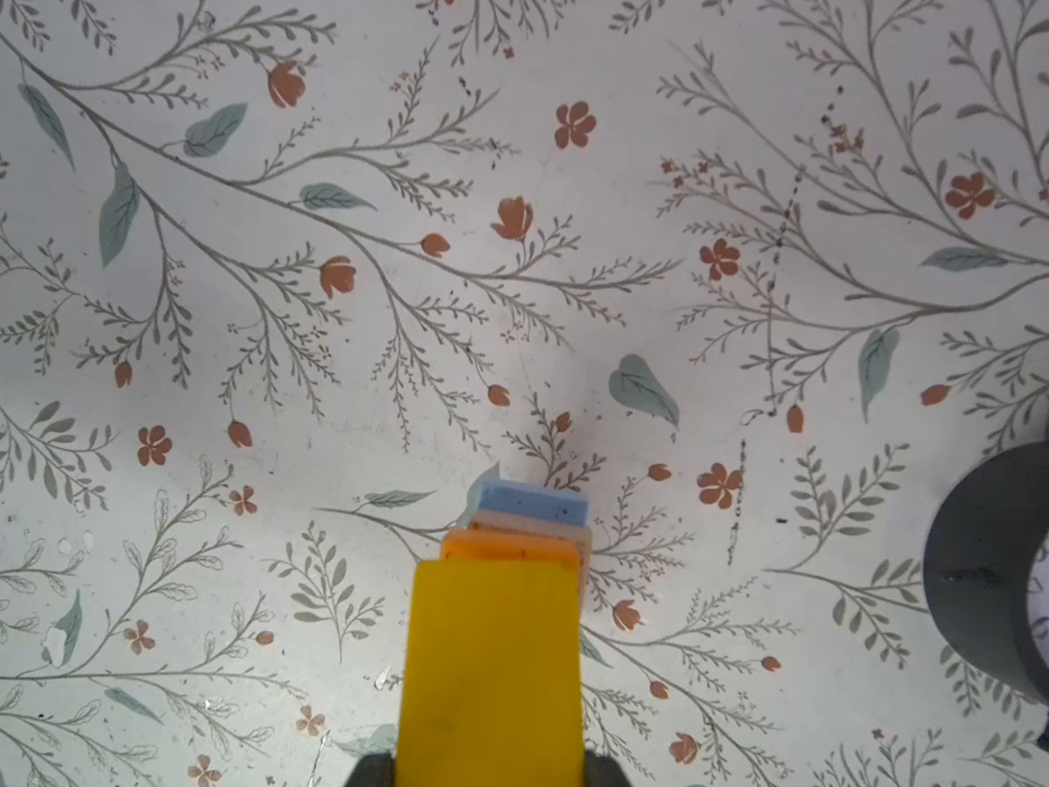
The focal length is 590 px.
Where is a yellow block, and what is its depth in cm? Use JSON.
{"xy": [492, 676], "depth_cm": 9.8}
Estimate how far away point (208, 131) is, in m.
0.241
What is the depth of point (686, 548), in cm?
23.2
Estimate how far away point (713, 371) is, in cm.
22.7
